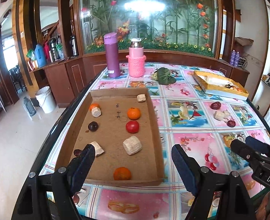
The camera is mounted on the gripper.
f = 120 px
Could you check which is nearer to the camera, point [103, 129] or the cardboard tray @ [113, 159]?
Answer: cardboard tray @ [113, 159]
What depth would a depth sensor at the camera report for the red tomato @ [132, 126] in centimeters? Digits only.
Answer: 27
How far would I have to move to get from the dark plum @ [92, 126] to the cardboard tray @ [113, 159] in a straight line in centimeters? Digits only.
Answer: 10
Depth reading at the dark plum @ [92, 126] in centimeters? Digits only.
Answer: 28
